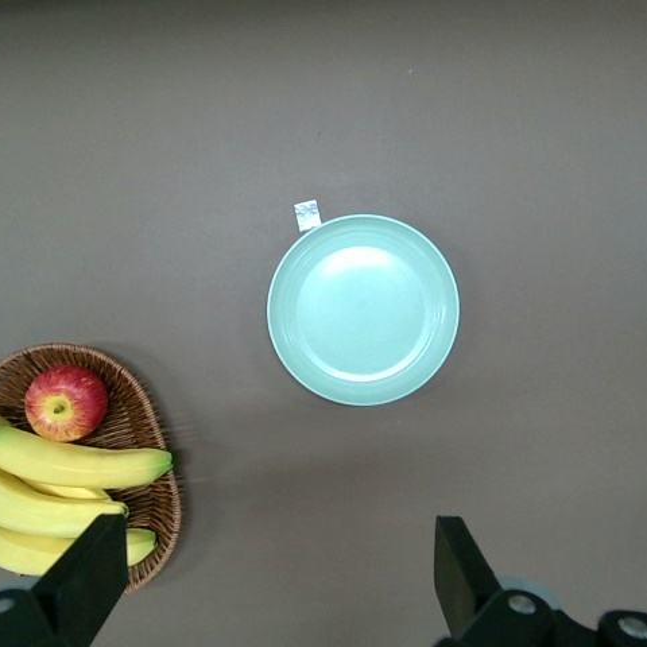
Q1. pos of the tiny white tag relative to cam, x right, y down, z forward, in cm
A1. (-0.9, -12.4, 55.3)

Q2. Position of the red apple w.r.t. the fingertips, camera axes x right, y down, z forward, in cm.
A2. (-22.7, 0.2, 33.1)

